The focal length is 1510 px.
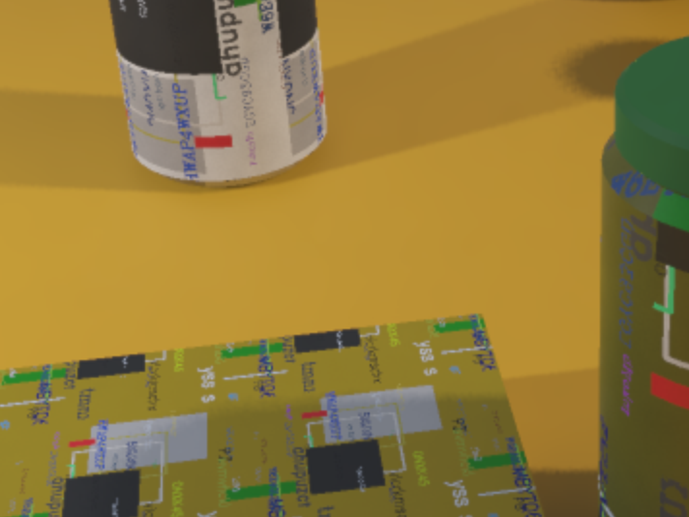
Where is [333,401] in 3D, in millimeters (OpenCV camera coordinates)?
(-3, 42, 444)

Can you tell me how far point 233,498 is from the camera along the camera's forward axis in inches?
16.19

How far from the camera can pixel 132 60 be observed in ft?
1.958

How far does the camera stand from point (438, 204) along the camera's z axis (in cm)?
59.2

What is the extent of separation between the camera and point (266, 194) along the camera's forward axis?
1.997ft

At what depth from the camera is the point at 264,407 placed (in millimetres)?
444

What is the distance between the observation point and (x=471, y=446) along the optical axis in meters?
0.422

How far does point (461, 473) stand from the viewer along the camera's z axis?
412 millimetres

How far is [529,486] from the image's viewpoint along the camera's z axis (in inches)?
15.95

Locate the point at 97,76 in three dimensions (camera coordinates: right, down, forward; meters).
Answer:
(-0.116, -0.086, 0.718)

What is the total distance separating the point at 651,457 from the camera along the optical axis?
366mm
